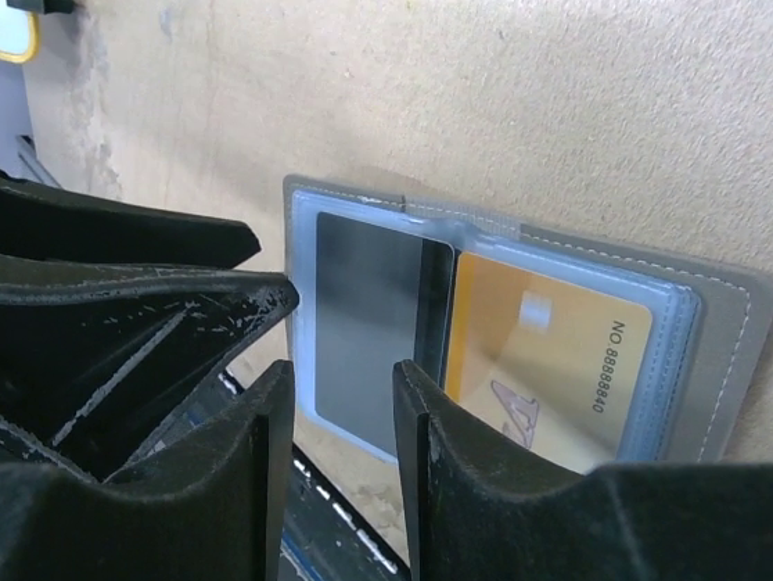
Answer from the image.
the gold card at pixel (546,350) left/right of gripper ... Right
